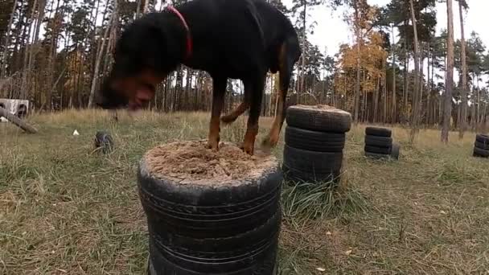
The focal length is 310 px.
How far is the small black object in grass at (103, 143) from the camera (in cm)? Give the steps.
Edge pixels: (103, 131), (103, 153)
Real span ≈ 34.3 cm
Apparent span = 153 - 131 = 22 px
Distance = focal length · real span / apparent span = 310 · 34.3 / 22 = 483.3 cm
